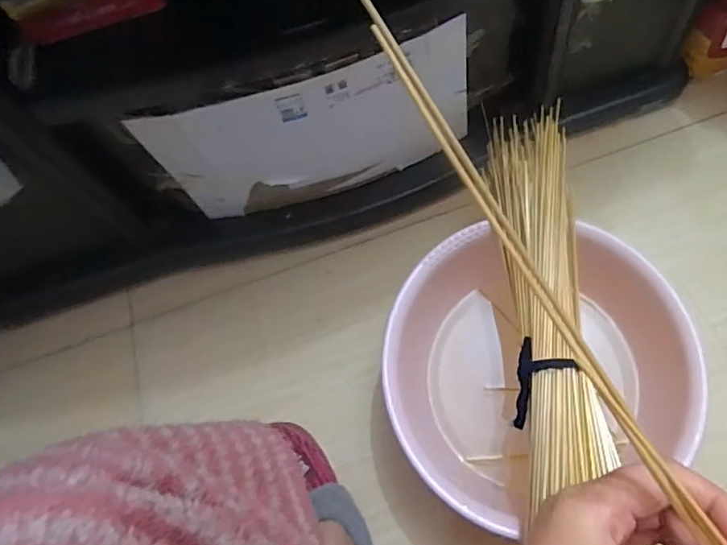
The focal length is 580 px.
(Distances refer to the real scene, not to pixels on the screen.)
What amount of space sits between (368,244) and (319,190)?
0.113 metres

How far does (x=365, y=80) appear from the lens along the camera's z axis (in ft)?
2.197

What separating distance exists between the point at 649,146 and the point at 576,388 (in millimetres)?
476

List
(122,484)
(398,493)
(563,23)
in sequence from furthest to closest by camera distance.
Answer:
(398,493)
(563,23)
(122,484)

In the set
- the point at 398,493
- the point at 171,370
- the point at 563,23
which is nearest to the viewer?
the point at 563,23

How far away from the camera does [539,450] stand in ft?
1.926

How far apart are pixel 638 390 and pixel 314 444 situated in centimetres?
41.3

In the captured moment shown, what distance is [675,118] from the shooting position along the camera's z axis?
2.836 ft

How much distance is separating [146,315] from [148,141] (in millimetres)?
331

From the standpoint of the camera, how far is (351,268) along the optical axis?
0.871 meters

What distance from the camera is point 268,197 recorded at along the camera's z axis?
32.63 inches

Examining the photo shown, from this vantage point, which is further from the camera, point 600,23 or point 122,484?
point 600,23

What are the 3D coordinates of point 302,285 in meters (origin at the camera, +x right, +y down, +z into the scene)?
(-0.086, 0.012, 0.891)

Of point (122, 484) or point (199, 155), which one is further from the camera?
point (199, 155)

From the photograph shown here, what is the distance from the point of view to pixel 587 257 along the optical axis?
796 mm

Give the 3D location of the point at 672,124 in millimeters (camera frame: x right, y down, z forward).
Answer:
(502, -240, 864)

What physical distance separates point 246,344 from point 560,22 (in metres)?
0.620

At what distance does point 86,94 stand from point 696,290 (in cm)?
82.2

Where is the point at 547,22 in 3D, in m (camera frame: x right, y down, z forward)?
(0.232, -0.315, 0.669)

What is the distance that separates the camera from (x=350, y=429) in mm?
809

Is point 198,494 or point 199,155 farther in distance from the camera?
point 199,155

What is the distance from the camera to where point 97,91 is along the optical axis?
2.105ft

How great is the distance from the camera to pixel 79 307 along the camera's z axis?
95.8 centimetres
